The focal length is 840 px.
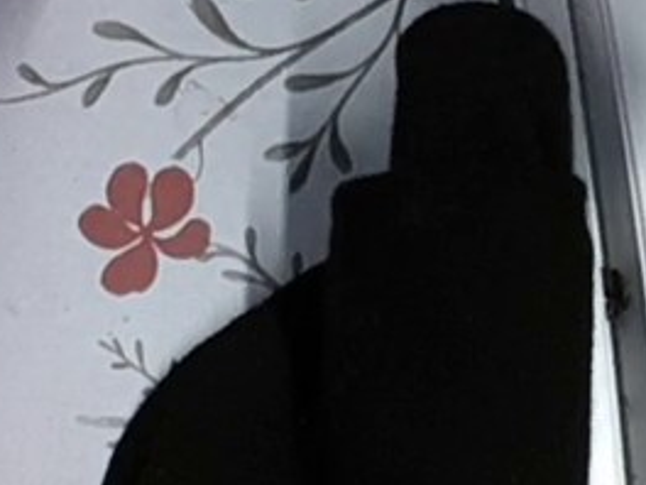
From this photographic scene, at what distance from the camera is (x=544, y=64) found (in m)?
0.098

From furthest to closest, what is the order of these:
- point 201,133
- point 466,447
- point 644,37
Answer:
point 644,37 → point 201,133 → point 466,447

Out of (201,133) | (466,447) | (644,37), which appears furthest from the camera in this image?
(644,37)

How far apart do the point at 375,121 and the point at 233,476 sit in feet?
0.193

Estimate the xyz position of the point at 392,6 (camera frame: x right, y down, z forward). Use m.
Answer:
(0.011, -0.039, 0.135)

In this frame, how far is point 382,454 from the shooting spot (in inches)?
3.48

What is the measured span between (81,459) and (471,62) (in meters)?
0.070

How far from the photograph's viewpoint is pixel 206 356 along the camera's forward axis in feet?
0.340

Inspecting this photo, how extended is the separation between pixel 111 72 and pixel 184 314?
0.038 meters

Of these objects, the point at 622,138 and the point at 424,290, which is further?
the point at 622,138

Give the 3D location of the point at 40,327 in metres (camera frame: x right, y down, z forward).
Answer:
(-0.038, 0.011, 0.107)

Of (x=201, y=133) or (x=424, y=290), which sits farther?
(x=201, y=133)

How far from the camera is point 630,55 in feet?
0.471

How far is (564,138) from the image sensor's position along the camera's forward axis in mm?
98

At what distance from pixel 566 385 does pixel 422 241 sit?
0.076 feet

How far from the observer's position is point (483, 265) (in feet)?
0.299

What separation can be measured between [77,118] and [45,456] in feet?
0.155

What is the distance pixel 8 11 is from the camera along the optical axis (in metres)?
0.120

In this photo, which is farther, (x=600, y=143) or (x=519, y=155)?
(x=600, y=143)

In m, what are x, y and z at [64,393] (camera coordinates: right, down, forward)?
(-0.034, 0.020, 0.105)

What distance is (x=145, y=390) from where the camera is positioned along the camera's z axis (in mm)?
108

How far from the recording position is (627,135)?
0.137 m
